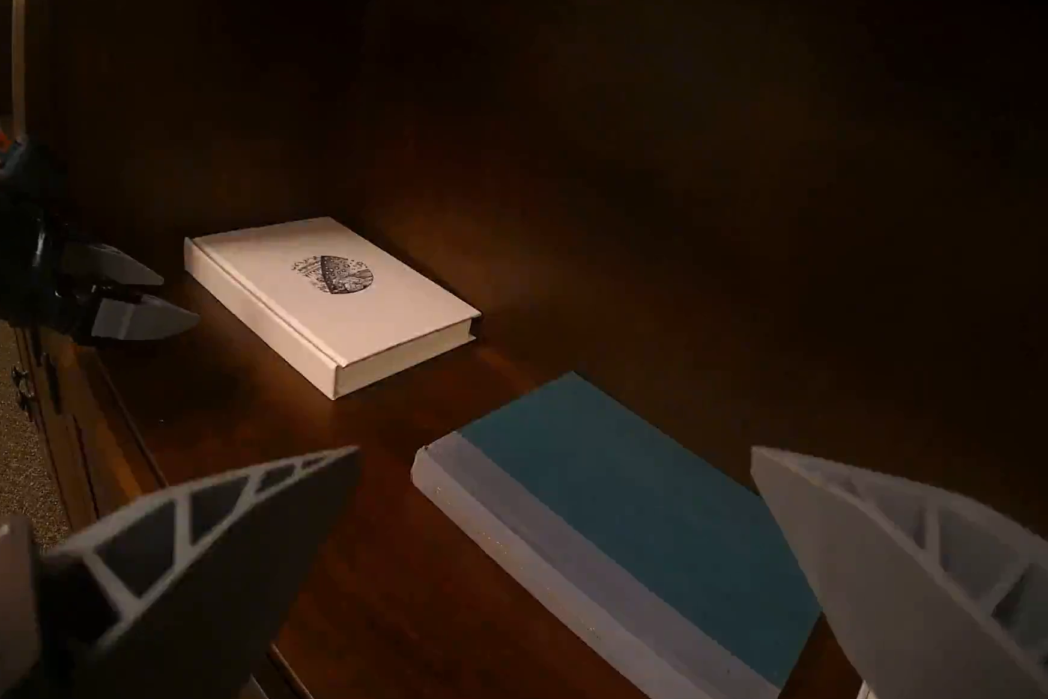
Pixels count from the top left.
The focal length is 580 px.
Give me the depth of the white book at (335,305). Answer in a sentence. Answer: The white book at (335,305) has a depth from the camera of 19.0 inches.
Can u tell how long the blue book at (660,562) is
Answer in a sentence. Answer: The physical length of the blue book at (660,562) comes to roughly 9.4 inches.
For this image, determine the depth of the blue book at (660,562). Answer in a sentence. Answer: The camera sees the blue book at (660,562) at a depth of 12.9 inches.
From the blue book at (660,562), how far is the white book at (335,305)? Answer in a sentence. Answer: The actual distance between the blue book at (660,562) and the white book at (335,305) is close to 12.8 inches.
